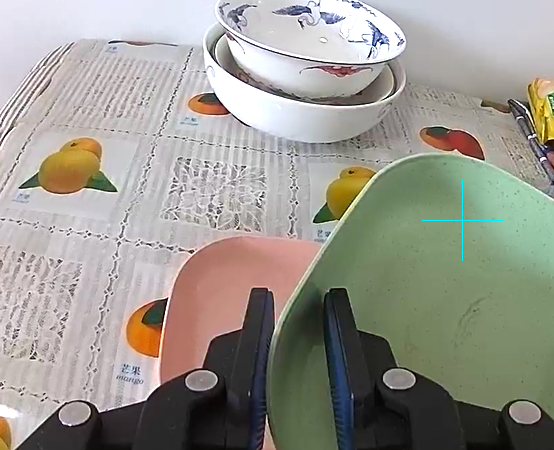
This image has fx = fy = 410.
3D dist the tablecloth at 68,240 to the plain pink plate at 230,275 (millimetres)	124
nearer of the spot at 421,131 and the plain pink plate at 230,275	plain pink plate at 230,275
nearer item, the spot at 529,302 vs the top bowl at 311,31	spot at 529,302
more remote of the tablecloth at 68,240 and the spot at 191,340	tablecloth at 68,240
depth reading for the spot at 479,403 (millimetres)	125
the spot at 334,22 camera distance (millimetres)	413
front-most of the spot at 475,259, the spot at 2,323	spot at 475,259
